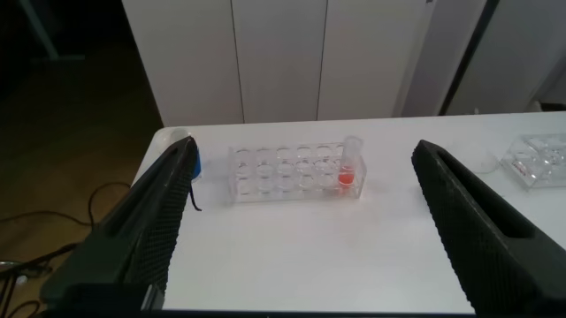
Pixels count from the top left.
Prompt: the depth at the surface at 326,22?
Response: 119.0 cm

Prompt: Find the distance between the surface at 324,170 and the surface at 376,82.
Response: 85.5 cm

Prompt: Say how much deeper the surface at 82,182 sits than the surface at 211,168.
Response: 103.7 cm

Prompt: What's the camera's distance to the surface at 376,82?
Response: 120.2 cm

